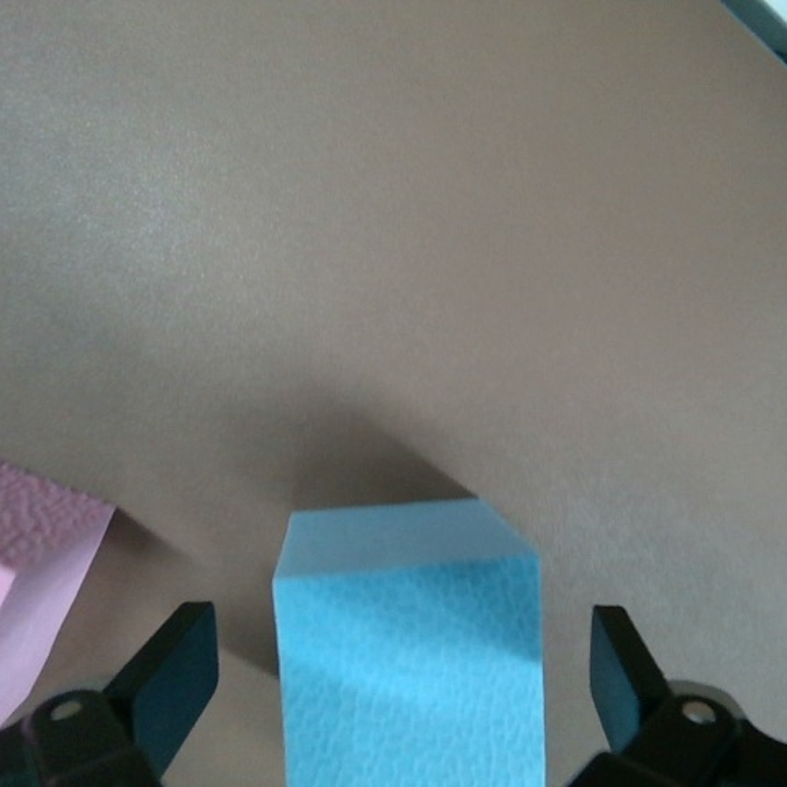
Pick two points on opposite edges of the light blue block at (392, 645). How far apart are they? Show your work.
Actual size ≈ 5.9 cm
Edge pixels: (279, 649), (539, 642)
Apparent size = sqrt((539 - 279)^2 + (649 - 642)^2) = 260 px
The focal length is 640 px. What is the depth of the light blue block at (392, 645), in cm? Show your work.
Distance from the camera = focal length * actual size / apparent size = 640 * 5.9 / 260 = 14.5 cm
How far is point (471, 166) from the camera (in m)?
0.197
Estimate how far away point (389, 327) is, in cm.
19.7
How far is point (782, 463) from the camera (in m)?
0.221
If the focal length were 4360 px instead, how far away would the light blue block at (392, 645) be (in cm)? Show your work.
Distance from the camera = focal length * actual size / apparent size = 4360 * 5.9 / 260 = 98.9 cm
